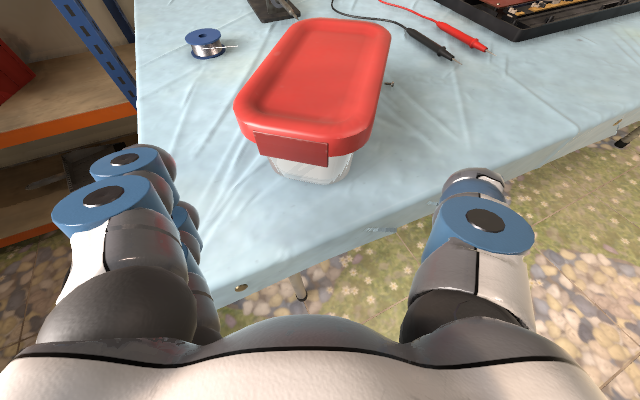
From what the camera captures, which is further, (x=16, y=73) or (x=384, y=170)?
(x=16, y=73)

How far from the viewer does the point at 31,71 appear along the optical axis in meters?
0.738

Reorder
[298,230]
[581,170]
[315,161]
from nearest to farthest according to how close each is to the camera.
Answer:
1. [315,161]
2. [298,230]
3. [581,170]

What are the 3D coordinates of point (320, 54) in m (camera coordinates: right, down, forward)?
(0.000, -0.124, 0.200)

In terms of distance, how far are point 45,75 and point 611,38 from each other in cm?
137.9

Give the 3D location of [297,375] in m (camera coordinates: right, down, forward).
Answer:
(-0.003, 0.022, 0.029)

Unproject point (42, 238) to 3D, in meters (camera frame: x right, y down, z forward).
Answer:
(-1.101, 0.153, 0.933)

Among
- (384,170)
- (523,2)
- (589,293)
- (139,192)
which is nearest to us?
(139,192)

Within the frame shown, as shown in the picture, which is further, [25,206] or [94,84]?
[25,206]

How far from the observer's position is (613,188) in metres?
1.016

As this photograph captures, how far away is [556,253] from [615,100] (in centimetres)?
86.2

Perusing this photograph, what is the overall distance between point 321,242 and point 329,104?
100 millimetres

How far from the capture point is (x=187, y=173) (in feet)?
0.704

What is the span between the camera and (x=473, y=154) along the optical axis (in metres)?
0.221

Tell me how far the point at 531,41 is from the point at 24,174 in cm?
168.2

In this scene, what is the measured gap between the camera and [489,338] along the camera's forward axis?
39 mm

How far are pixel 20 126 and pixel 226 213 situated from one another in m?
0.853

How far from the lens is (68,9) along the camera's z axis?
1.627 ft

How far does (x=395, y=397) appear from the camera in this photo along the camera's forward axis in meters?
0.028

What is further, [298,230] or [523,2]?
[523,2]

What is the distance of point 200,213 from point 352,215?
123 mm

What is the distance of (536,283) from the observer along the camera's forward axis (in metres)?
0.805

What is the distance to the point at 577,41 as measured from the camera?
0.339m
